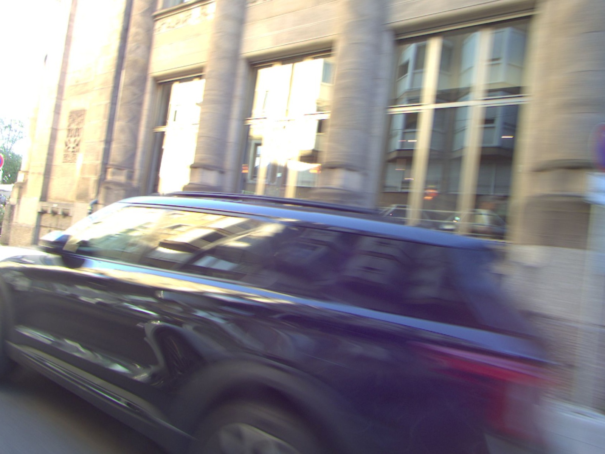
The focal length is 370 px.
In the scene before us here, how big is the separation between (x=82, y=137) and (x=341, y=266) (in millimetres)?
11683

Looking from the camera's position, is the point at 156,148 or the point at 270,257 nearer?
the point at 270,257

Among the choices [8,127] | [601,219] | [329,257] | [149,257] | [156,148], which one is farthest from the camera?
[8,127]

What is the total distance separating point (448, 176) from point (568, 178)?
5.81 ft

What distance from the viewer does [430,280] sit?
1.65 m

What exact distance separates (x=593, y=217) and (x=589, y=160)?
29.1 inches

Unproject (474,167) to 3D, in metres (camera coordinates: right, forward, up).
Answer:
(2.79, 6.25, 0.92)

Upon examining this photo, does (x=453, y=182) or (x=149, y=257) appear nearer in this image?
(x=149, y=257)

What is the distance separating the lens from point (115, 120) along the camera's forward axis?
33.0 ft

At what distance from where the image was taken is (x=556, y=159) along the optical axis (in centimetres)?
513

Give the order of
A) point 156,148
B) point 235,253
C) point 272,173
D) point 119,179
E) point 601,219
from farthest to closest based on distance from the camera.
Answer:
point 272,173
point 156,148
point 119,179
point 601,219
point 235,253

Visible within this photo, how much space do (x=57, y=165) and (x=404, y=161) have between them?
10483mm

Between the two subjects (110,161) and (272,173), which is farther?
(272,173)

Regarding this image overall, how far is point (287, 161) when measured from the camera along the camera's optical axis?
22666 millimetres

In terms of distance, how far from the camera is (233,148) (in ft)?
28.0

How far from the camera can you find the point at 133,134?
33.0 ft

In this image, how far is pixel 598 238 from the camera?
4.64 m

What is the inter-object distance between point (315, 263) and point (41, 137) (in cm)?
1339

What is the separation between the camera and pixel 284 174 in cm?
2262

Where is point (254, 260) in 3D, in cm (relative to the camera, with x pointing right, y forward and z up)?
(-26, 199, -17)

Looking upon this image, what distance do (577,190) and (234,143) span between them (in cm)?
634

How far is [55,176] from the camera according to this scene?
11390mm

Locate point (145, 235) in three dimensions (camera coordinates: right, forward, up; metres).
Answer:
(-1.05, 2.43, -0.06)
